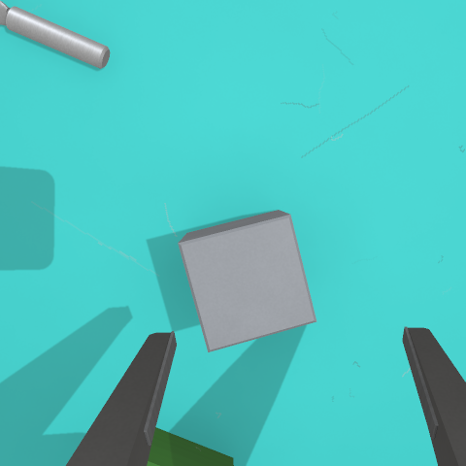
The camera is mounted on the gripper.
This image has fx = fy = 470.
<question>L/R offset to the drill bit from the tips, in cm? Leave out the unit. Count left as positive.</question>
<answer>8.2</answer>
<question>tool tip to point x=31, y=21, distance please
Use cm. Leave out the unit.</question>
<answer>13.6</answer>
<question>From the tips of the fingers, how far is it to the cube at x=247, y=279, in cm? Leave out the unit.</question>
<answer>2.5</answer>
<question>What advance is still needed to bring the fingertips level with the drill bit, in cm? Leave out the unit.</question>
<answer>7.6</answer>
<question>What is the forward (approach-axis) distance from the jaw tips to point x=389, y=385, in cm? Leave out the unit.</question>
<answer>3.5</answer>
